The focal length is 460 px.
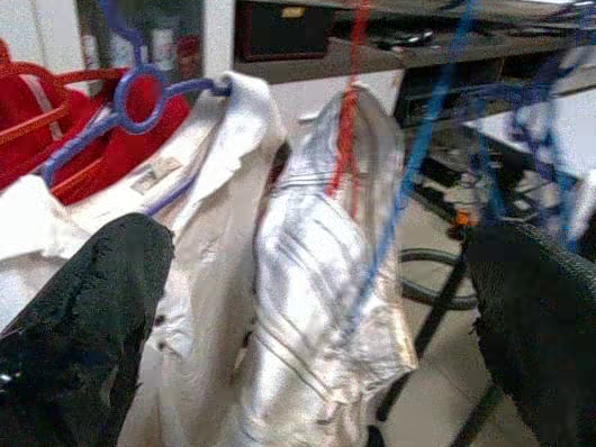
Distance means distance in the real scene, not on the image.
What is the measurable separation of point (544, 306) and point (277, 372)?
195 mm

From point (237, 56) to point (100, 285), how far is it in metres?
0.994

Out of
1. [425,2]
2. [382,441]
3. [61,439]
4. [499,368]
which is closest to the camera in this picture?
[61,439]

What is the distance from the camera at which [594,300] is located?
0.068m

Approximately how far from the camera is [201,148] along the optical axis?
0.315 meters

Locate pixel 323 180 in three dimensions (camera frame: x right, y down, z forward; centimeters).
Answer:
(1.5, -2.7, 28.2)

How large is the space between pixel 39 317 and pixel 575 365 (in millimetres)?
79

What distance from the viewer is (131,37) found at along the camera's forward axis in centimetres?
24.1

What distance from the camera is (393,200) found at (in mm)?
299

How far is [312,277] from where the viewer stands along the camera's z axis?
262mm

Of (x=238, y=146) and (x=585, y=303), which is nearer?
(x=585, y=303)

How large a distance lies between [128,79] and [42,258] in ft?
0.364

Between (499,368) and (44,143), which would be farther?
(44,143)

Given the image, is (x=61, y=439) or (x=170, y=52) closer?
(x=61, y=439)

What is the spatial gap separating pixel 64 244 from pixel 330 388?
0.168 meters

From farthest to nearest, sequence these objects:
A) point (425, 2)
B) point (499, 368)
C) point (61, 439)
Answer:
point (425, 2)
point (499, 368)
point (61, 439)

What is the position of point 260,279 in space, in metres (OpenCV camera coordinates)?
(-0.022, 0.032, 0.264)

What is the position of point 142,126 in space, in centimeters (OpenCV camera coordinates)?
(-9.6, -6.0, 27.4)

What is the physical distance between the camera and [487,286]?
95 mm

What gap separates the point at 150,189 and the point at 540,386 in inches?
10.36

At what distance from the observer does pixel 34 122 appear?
0.282 meters

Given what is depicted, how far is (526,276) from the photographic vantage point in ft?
0.271

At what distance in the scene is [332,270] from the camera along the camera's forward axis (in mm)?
266
